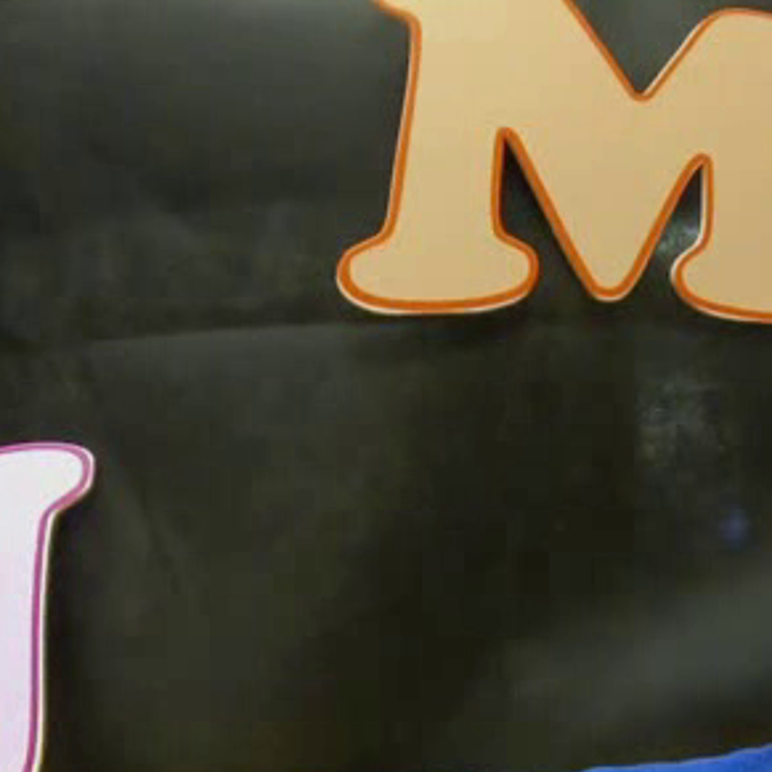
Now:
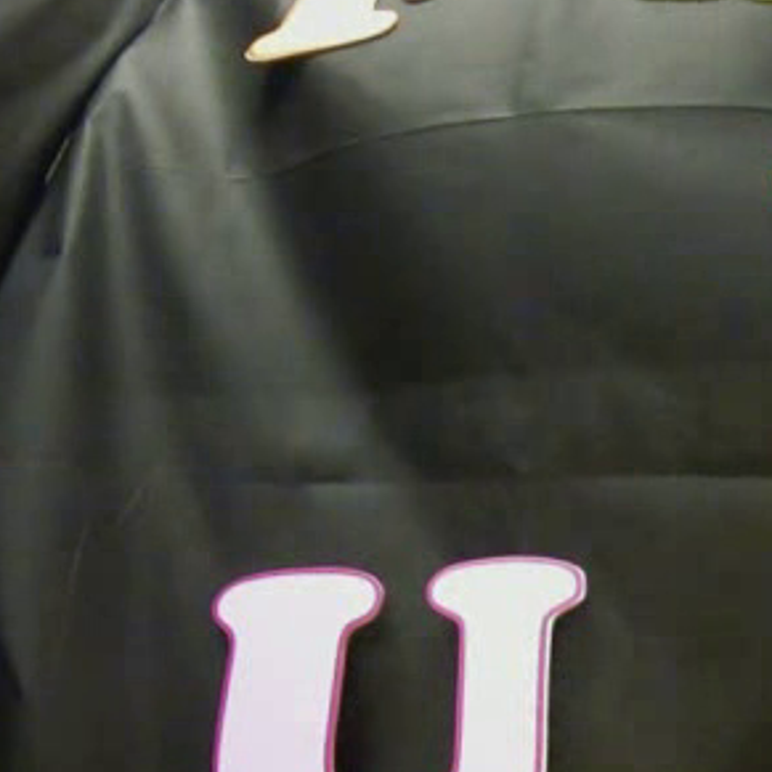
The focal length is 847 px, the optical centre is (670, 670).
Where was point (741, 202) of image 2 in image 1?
[327, 22]
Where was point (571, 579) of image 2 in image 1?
[78, 465]
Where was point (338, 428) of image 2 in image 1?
out of view
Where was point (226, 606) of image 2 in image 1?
out of view
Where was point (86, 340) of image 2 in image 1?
out of view
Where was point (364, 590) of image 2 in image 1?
out of view
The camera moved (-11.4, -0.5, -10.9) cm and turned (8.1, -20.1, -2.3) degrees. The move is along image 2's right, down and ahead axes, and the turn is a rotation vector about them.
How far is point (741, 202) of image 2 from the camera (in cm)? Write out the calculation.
Same point in image 1: (327, 22)
Lens distortion: too large to triangulate
Depth ≈ 59.4 cm
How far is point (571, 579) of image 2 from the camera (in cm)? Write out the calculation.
Same point in image 1: (78, 465)
Lens distortion: too large to triangulate
Depth ≈ 62.9 cm
